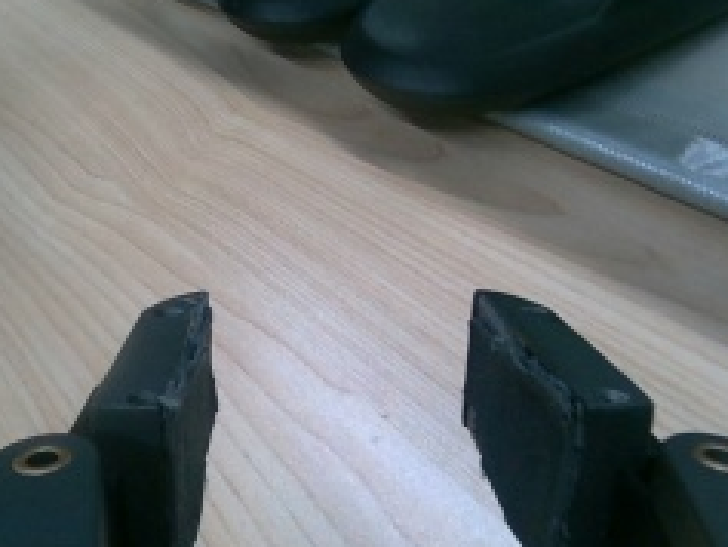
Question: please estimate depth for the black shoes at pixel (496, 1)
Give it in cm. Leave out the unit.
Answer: 24.9

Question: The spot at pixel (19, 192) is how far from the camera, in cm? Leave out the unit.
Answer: 28.7

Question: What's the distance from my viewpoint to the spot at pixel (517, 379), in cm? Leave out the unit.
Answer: 8.7

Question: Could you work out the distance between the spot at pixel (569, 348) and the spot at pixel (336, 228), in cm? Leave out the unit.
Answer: 16.1

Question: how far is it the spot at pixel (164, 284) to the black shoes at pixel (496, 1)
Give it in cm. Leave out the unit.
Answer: 15.6

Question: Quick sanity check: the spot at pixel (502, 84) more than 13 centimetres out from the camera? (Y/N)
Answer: Y

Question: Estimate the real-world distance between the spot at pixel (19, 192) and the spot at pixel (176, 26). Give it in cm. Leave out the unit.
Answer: 13.2

